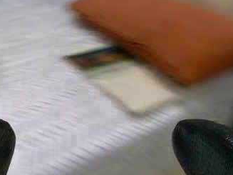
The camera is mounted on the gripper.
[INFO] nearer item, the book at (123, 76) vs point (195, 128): Point (195, 128)
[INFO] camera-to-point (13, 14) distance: 93 centimeters
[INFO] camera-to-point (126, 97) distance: 61 centimeters
